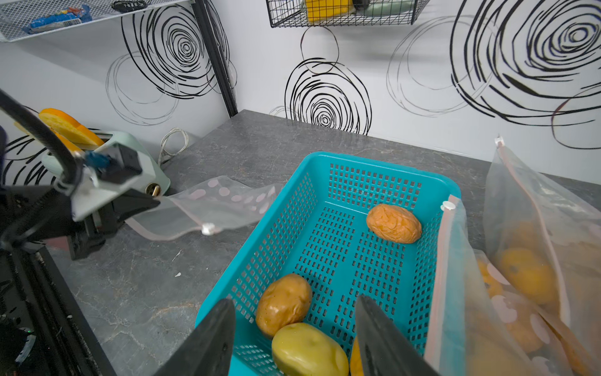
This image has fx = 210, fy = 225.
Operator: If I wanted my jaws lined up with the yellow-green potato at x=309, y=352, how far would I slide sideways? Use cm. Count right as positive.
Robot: 1.5
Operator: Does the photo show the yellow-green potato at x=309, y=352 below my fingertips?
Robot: yes
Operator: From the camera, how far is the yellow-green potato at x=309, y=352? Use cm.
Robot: 23.9
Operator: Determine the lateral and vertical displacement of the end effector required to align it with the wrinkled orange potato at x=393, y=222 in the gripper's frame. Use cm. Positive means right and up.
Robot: 16.6, -12.4
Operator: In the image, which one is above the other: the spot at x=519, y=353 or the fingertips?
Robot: the fingertips
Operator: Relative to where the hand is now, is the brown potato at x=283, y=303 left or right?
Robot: left
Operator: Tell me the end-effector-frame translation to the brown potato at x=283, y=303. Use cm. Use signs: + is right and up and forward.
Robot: -1.7, -17.5, 13.0
